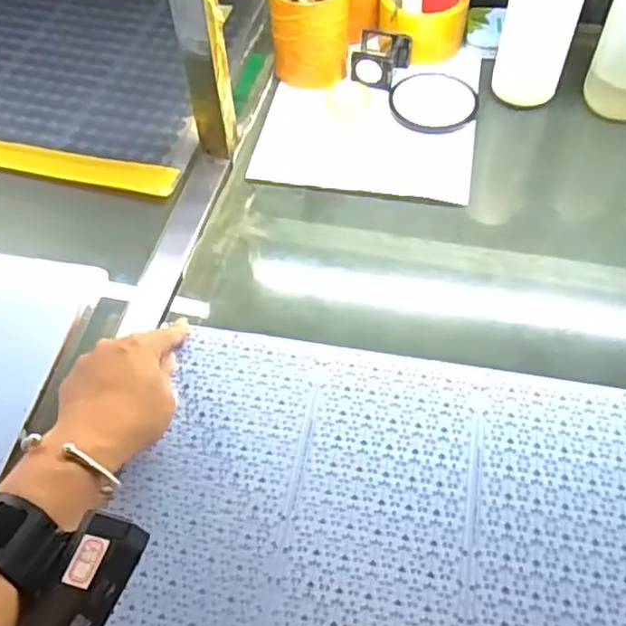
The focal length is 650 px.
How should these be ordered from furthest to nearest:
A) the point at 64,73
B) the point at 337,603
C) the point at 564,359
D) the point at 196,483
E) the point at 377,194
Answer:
1. the point at 64,73
2. the point at 377,194
3. the point at 564,359
4. the point at 196,483
5. the point at 337,603

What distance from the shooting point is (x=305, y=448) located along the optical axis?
1.555ft

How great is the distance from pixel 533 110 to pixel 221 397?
455mm

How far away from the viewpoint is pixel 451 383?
49.9cm

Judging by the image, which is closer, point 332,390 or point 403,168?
point 332,390

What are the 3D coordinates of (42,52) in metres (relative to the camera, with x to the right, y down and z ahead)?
(-0.314, -0.303, 0.760)

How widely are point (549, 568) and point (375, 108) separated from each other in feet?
1.53

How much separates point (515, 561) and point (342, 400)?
16.0 cm

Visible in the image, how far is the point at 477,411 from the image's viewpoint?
48.6 centimetres

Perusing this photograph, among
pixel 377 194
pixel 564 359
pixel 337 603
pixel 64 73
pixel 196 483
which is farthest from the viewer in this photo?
pixel 64 73

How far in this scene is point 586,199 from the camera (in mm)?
752

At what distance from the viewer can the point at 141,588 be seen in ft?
1.31

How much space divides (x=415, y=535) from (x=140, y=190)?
399 millimetres

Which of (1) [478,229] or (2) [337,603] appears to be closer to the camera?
(2) [337,603]

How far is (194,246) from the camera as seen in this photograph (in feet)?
1.94

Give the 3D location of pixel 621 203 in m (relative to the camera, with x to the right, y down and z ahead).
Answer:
(0.349, -0.123, 0.744)

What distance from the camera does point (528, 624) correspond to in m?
0.40

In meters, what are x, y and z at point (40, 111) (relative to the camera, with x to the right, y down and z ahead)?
(-0.291, -0.214, 0.696)

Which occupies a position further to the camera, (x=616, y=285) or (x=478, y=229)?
(x=478, y=229)

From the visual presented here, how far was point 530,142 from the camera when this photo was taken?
0.72m

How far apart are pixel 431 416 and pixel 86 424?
24.3 cm

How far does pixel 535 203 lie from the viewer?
76.8 centimetres

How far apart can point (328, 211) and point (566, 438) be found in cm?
28.5
